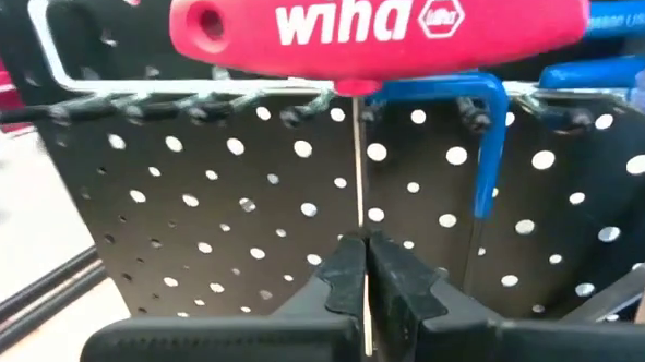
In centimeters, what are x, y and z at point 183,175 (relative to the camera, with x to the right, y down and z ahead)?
(-5.4, -0.2, 13.9)

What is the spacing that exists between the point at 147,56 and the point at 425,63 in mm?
92

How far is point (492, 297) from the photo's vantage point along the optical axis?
0.135 metres

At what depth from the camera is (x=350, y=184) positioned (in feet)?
0.408

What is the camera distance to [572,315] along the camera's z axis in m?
0.120

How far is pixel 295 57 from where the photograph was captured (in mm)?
71

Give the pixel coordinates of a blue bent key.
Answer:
(488, 136)

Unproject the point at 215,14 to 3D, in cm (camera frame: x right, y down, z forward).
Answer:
(-2.2, -3.5, 7.4)

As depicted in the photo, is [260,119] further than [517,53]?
Yes

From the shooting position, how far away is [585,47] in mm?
83

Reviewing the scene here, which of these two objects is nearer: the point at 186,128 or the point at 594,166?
the point at 594,166

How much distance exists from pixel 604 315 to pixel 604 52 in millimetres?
84

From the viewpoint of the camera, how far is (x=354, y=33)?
0.218 ft

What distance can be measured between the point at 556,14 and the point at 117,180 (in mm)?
158

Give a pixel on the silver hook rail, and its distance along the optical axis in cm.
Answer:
(177, 91), 10.8 cm

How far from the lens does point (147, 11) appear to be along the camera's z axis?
109 millimetres

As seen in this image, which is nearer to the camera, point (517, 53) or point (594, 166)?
point (517, 53)

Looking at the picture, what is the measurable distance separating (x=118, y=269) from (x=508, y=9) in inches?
7.73

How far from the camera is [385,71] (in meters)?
0.071
